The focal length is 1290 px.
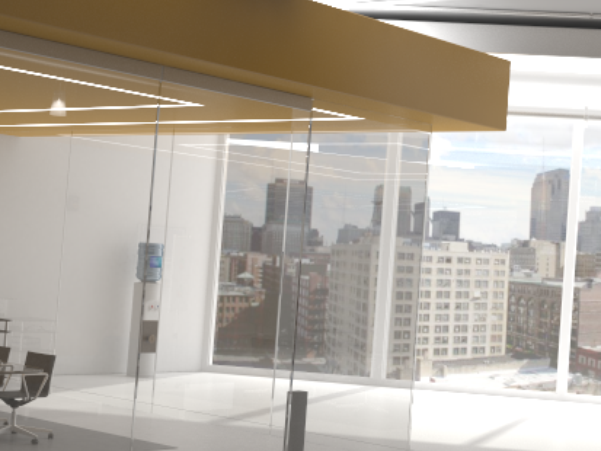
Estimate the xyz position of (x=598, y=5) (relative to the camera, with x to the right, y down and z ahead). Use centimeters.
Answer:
(285, -211, 1213)

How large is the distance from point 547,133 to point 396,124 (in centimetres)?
807

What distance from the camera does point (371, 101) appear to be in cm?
1118

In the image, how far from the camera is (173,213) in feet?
33.5

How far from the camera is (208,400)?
10552 mm

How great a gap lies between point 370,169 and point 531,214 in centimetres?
832

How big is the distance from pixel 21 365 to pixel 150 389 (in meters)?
1.21

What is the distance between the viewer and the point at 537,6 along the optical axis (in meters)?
12.4

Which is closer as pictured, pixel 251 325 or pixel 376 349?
pixel 251 325

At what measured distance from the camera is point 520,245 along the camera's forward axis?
64.7 feet

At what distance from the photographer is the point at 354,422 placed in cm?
1188

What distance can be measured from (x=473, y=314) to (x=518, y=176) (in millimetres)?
2252

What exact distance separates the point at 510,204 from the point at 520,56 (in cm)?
694

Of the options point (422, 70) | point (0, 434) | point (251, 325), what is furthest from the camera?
point (422, 70)

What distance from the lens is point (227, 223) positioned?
10632 millimetres

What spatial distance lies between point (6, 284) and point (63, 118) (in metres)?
1.25

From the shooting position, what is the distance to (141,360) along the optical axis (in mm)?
10024

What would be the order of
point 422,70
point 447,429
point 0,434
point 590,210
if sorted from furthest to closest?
point 590,210 → point 447,429 → point 422,70 → point 0,434

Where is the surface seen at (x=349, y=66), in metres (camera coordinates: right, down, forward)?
(0.42, -1.35, 10.90)

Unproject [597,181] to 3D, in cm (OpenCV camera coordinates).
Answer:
(456, -68, 1949)

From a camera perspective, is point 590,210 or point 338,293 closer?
point 338,293

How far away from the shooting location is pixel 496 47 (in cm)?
1302
